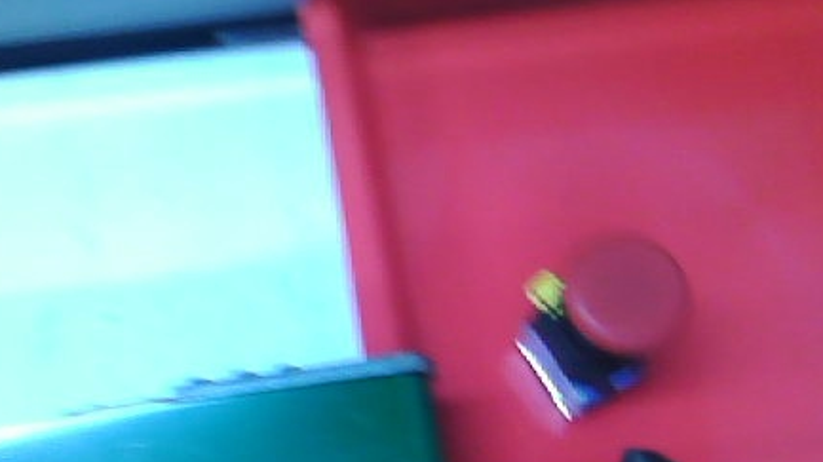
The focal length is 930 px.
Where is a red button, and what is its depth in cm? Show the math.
Position in the image: (626, 288)
Opposite edges: (565, 295), (689, 295)
Apparent size = 689 - 565 = 124 px
Real size ≈ 3.7 cm
Distance = focal length × real size / apparent size = 930 × 3.7 / 124 = 27.8 cm
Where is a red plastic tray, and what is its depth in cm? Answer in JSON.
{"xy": [540, 97], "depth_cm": 40.7}
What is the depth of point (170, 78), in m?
0.416
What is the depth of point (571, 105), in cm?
40.5
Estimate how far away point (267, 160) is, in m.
0.399
